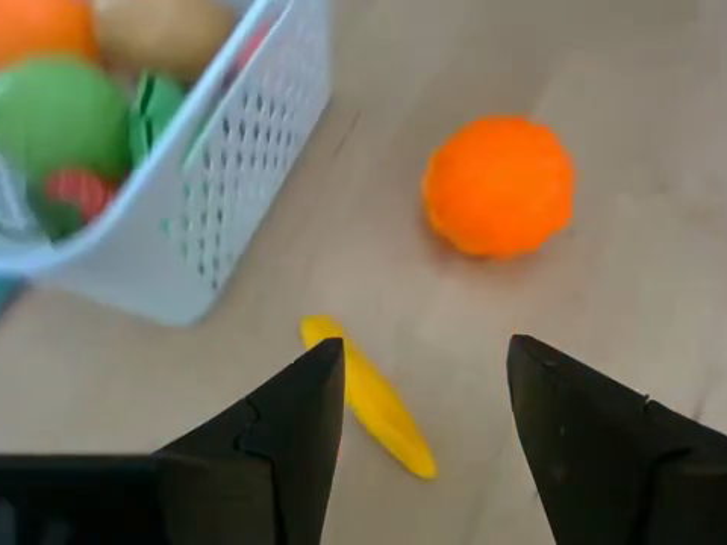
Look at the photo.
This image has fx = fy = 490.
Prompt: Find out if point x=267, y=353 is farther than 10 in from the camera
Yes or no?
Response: No

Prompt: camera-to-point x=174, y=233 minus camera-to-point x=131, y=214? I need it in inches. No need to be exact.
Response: The difference in camera distance, point x=174, y=233 minus point x=131, y=214, is 1 in.

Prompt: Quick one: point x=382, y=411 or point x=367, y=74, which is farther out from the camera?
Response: Of point x=367, y=74 and point x=382, y=411, the more remote from the camera is point x=367, y=74.

